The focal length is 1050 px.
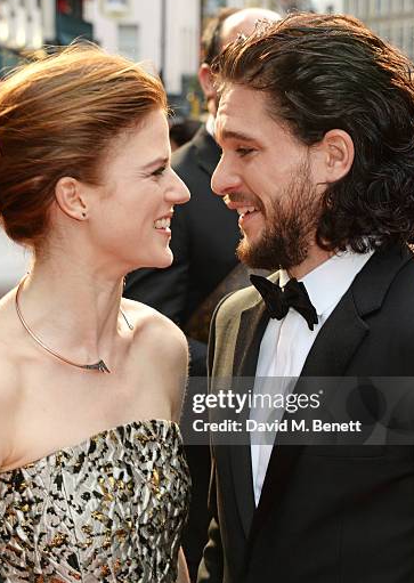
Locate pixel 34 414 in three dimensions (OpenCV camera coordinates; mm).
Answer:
(-435, 311, 2646)

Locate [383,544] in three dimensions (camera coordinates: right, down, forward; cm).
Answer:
(42, 60, 248)

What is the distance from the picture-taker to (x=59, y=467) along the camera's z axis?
2.64 meters

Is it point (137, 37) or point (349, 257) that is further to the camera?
point (137, 37)

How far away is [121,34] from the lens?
158ft

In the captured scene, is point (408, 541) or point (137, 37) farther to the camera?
point (137, 37)

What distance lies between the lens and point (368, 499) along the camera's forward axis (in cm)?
248

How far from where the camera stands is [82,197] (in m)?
2.71

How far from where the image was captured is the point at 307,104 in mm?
2714

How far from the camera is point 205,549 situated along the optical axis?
296 centimetres

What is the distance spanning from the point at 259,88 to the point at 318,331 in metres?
0.67

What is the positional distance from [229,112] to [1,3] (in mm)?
18809

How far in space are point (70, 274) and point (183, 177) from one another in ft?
5.00

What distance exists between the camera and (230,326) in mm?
3036

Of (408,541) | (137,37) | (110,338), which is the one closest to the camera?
(408,541)

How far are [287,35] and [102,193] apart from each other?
2.16 ft

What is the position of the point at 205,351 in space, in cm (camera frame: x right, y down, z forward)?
(0, 23, 402)

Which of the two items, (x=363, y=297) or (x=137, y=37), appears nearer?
(x=363, y=297)

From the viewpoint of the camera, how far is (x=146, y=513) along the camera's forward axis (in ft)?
9.04

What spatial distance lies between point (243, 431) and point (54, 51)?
1.19 meters

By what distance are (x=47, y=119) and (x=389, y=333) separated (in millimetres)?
1005

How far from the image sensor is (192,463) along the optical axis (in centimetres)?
397

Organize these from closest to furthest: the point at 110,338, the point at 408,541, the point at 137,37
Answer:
the point at 408,541, the point at 110,338, the point at 137,37
